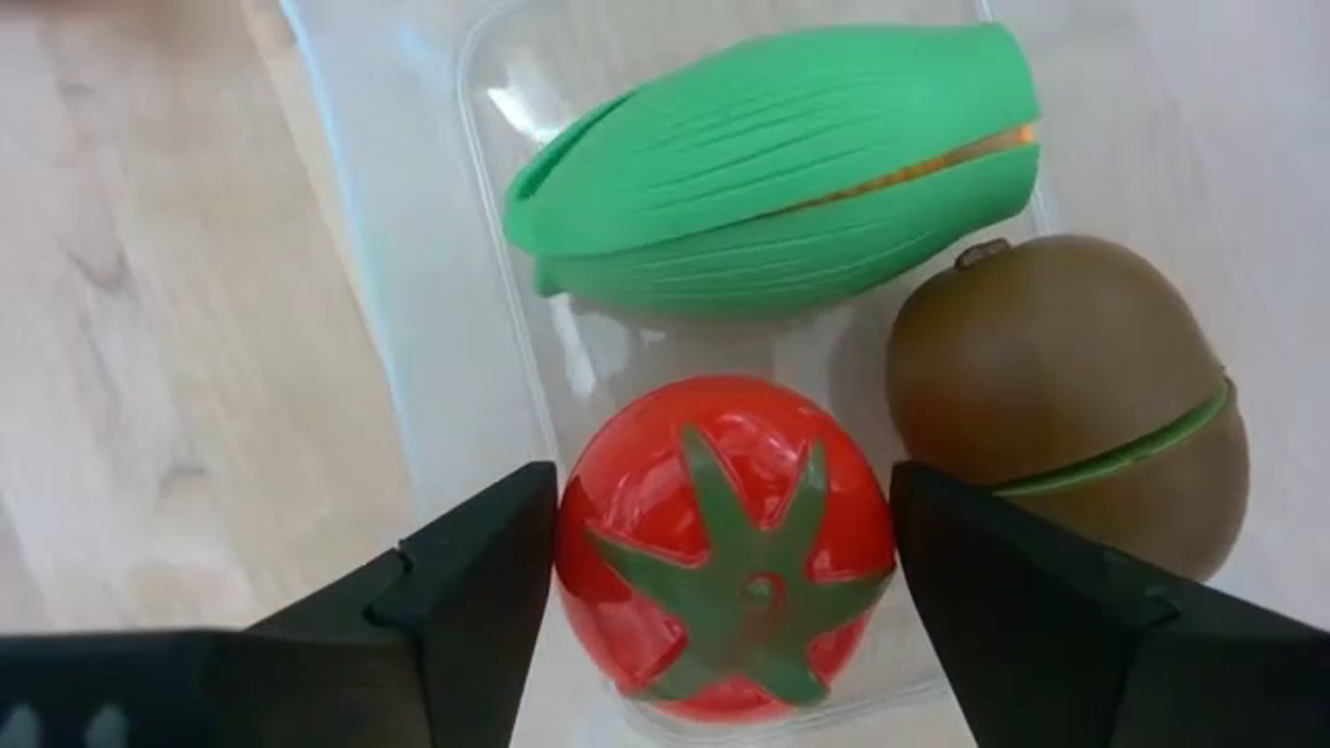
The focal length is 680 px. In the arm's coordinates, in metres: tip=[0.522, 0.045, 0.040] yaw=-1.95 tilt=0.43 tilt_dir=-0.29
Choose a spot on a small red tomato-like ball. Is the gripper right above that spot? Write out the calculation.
Small red tomato-like ball: at (728, 547)
Going straight down, the gripper lands at: (732, 498)
Offset right in the picture ≈ -0.002 m
Offset up in the picture ≈ -0.005 m
Picture right, in the arm's axes = (cos(yaw), sin(yaw)) = (cos(-1.95), sin(-1.95)) = (-0.370, -0.929)
Picture up, in the arm's axes = (-sin(yaw), cos(yaw)) = (0.929, -0.370)
Move = offset right * picture right + offset up * picture up = -0.002 * (-0.370, -0.929) + (-0.005) * (0.929, -0.370) = (-0.004, 0.004) m
New position = tip + move = (0.522, 0.045) + (-0.004, 0.004) = (0.518, 0.049) m
Distance to move = sqrt((-0.004)^2 + 0.004^2) = 0.006 m
Lined up (within 0.02 m)? 0.006 < 0.02, so yes
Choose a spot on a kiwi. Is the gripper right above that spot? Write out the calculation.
Kiwi: at (1065, 395)
Going straight down, the gripper lands at: (732, 498)
Offset right in the picture ≈ 0.048 m
Offset up in the picture ≈ 0.016 m
Picture right, in the arm's axes = (cos(yaw), sin(yaw)) = (cos(-1.95), sin(-1.95)) = (-0.370, -0.929)
Picture up, in the arm's axes = (-sin(yaw), cos(yaw)) = (0.929, -0.370)
Move = offset right * picture right + offset up * picture up = 0.048 * (-0.370, -0.929) + 0.016 * (0.929, -0.370) = (-0.003, -0.051) m
New position = tip + move = (0.522, 0.045) + (-0.003, -0.051) = (0.519, -0.006) m
Distance to move = sqrt((-0.003)^2 + (-0.051)^2) = 0.051 m
Lined up (within 0.02 m)? 0.051 >= 0.02, so no
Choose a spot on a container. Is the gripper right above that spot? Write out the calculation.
Container: at (454, 79)
Going straight down, the gripper lands at: (732, 498)
Offset right in the picture ≈ -0.060 m
Offset up in the picture ≈ 0.089 m
Picture right, in the arm's axes = (cos(yaw), sin(yaw)) = (cos(-1.95), sin(-1.95)) = (-0.370, -0.929)
Picture up, in the arm's axes = (-sin(yaw), cos(yaw)) = (0.929, -0.370)
Move = offset right * picture right + offset up * picture up = -0.060 * (-0.370, -0.929) + 0.089 * (0.929, -0.370) = (0.105, 0.023) m
New position = tip + move = (0.522, 0.045) + (0.105, 0.023) = (0.627, 0.068) m
Distance to move = sqrt(0.105^2 + 0.023^2) = 0.107 m
Lined up (within 0.02 m)? 0.107 >= 0.02, so no
